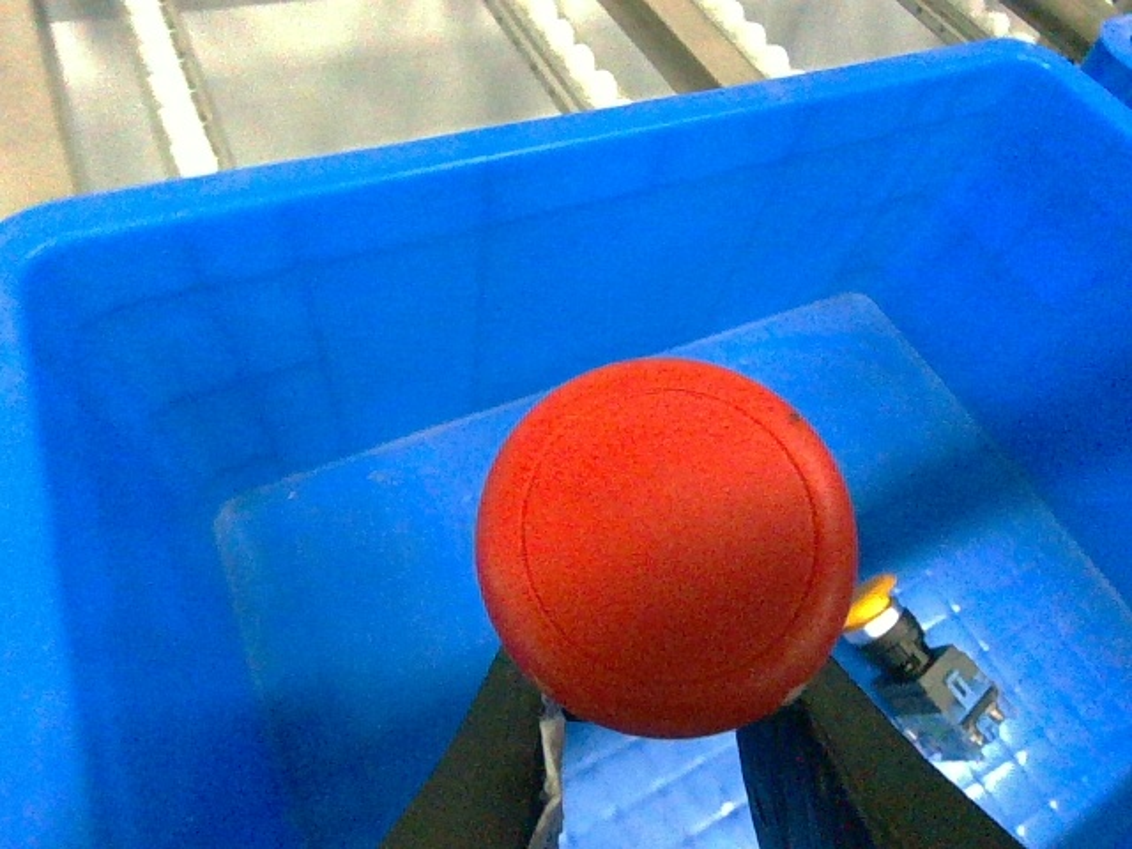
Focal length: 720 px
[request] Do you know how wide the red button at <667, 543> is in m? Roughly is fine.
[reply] The red button at <667, 543>: about 0.04 metres.
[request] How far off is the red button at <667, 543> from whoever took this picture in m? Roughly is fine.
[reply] 0.07 metres, roughly.
